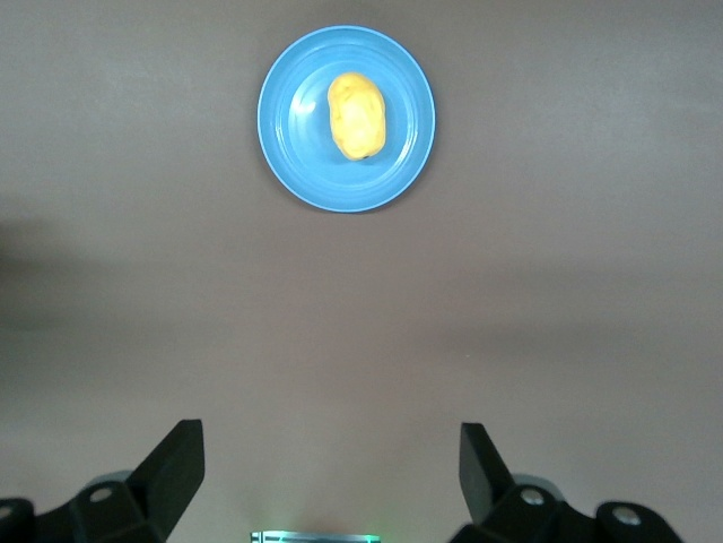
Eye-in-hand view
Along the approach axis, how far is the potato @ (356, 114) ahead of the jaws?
32.0 cm
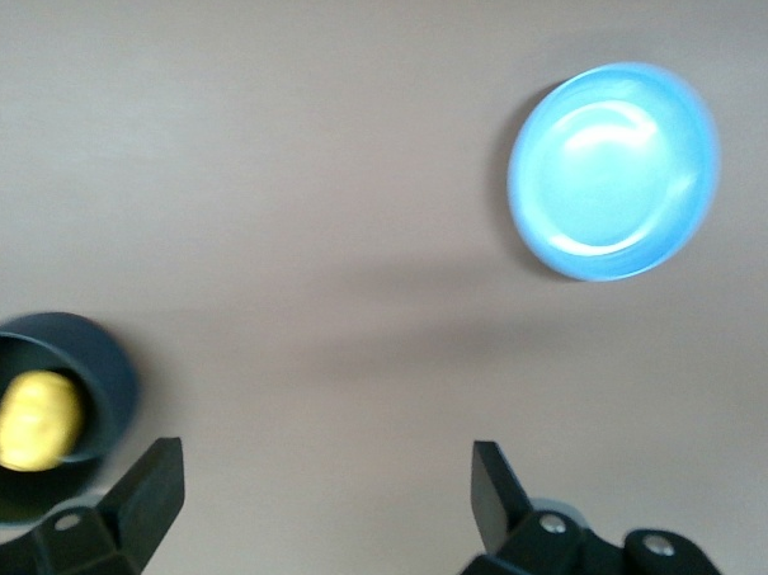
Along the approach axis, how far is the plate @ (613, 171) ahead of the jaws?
32.5 cm
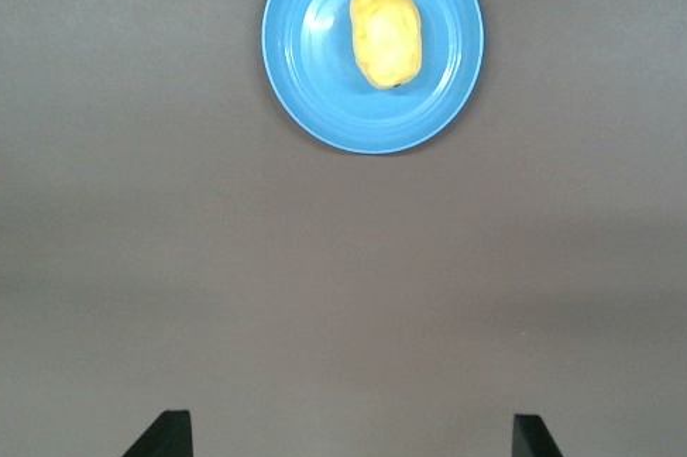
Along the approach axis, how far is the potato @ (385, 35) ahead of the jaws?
32.1 cm
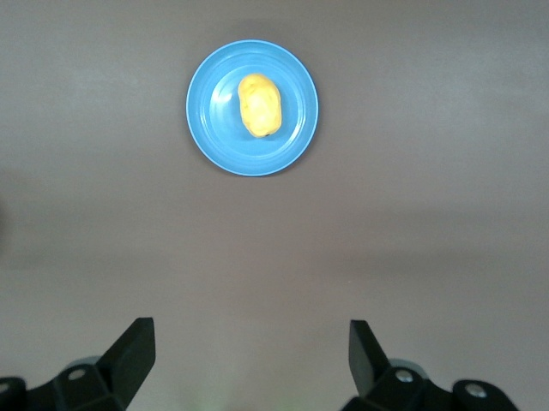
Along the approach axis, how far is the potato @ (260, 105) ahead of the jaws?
32.9 cm
